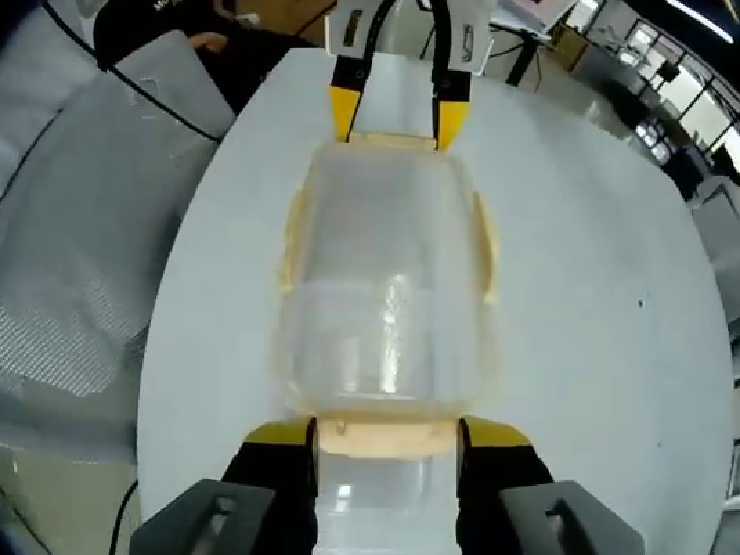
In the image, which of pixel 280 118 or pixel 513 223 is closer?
pixel 513 223

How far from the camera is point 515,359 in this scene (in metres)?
0.239

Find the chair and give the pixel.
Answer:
(68, 259)

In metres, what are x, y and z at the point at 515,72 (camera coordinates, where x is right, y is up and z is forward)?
(0.404, 0.595, 0.610)

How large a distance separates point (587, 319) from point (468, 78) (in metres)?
0.284

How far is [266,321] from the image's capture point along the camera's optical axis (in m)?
0.229

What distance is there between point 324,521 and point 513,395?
195mm

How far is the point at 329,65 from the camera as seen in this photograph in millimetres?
421

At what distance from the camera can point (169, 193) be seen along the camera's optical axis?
26.8 cm

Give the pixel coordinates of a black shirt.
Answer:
[165, 17]

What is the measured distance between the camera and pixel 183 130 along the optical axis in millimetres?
267

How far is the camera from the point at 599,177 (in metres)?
0.403

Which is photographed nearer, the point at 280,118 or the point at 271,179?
the point at 271,179

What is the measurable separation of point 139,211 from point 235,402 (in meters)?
0.218

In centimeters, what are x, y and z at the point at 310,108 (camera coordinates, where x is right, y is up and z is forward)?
(-8.4, 23.5, 35.3)

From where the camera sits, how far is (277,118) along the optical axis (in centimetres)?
33.9

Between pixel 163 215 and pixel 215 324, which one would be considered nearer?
pixel 215 324

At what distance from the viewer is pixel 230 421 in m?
0.191

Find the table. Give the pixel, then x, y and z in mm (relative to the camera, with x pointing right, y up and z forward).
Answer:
[594, 342], at (255, -71, 257)

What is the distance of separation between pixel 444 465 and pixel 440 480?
1.4 centimetres
